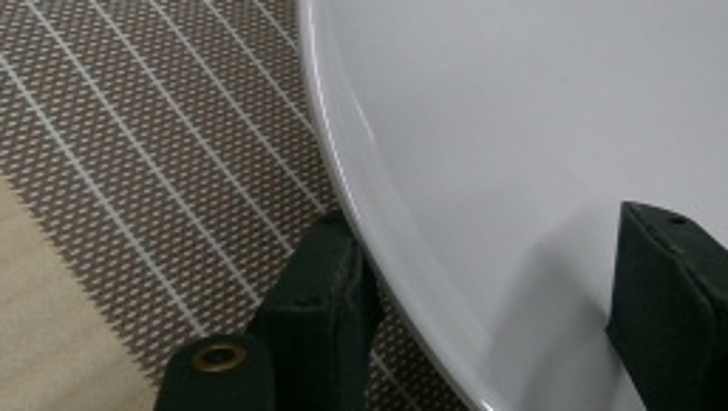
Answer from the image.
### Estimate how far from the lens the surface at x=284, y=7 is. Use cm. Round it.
18 cm

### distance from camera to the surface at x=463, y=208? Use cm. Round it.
9 cm

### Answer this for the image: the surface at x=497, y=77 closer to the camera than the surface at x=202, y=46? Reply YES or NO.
YES

